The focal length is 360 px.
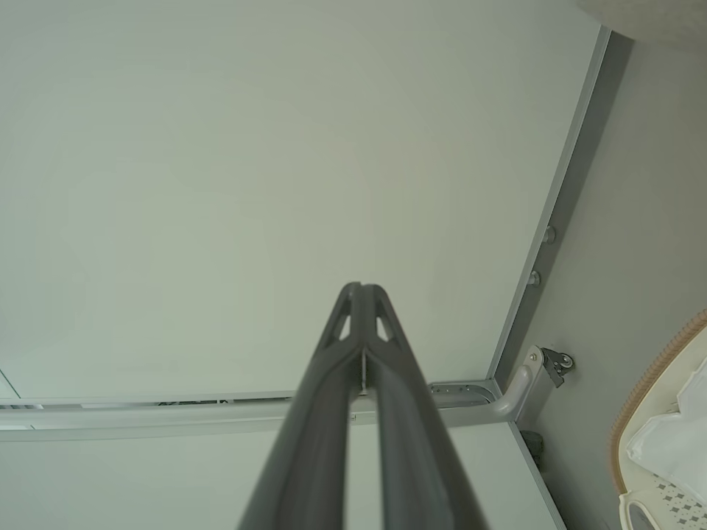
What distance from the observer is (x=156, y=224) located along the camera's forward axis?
2.060 ft

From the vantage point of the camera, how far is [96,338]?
2.466 ft

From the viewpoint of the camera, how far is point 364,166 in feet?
2.002

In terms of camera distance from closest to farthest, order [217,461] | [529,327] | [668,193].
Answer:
[668,193], [217,461], [529,327]

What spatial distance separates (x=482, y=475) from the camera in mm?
704

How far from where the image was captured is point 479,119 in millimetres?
581

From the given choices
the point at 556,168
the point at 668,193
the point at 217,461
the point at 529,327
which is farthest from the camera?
the point at 529,327

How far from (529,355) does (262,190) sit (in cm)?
61.7

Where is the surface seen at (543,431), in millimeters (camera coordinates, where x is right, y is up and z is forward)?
(429, -378, 812)

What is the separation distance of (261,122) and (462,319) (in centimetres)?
57.5

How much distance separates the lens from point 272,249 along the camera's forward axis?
67.9 cm

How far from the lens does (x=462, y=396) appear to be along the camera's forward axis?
908 millimetres

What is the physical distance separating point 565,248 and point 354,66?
21.24 inches

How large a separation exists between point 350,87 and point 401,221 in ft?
0.807

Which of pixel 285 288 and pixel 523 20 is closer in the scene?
pixel 523 20

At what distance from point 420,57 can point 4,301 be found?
878 millimetres

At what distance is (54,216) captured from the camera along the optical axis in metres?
0.600

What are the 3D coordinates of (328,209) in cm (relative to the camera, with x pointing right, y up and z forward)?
(-4.5, 9.9, 64.7)

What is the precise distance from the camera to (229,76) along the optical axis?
0.523m

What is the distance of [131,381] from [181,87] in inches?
26.49

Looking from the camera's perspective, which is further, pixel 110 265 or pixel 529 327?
pixel 529 327

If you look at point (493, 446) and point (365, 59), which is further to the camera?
point (493, 446)

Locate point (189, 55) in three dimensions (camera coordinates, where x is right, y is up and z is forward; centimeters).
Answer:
(-23.3, 29.8, 50.4)
